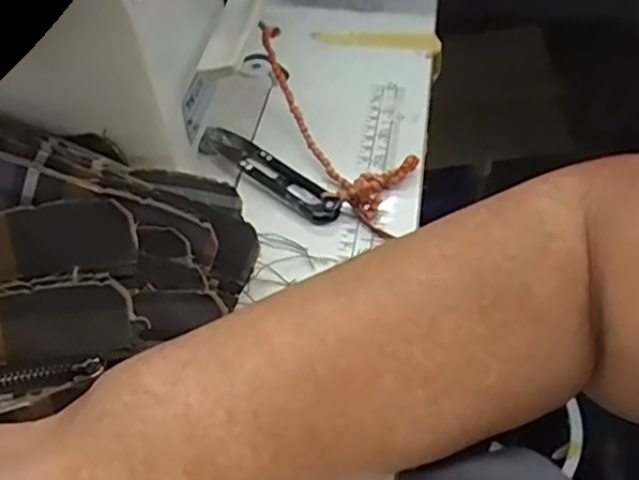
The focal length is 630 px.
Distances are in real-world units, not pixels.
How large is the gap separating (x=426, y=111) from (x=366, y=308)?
0.677 ft

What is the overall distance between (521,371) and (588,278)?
43 millimetres

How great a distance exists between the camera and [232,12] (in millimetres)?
364

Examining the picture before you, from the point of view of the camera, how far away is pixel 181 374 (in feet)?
0.731

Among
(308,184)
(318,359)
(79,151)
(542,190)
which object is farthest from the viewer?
(308,184)

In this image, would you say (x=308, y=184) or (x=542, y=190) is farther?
(x=308, y=184)

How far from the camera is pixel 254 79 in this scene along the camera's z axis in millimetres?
442

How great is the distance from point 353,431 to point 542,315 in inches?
3.25

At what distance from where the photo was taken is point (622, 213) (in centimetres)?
23.9

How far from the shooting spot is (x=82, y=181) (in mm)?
284

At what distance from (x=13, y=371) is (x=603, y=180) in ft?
0.815

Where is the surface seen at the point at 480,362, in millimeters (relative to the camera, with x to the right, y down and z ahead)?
(60, 46, 235)

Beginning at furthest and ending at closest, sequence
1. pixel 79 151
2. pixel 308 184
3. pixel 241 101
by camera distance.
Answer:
pixel 241 101, pixel 308 184, pixel 79 151

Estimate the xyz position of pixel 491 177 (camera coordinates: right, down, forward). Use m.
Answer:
(0.252, -0.091, 0.920)

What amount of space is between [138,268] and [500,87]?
0.779m

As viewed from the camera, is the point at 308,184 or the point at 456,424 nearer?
the point at 456,424

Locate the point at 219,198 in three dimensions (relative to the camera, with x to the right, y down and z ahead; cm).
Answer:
(-4.9, -2.0, 31.1)

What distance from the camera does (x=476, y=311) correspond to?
0.775 feet

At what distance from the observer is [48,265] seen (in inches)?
10.60

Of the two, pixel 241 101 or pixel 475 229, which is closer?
pixel 475 229

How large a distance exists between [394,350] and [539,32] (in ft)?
2.397

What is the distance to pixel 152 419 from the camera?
0.213 m

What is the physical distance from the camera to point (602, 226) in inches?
9.52
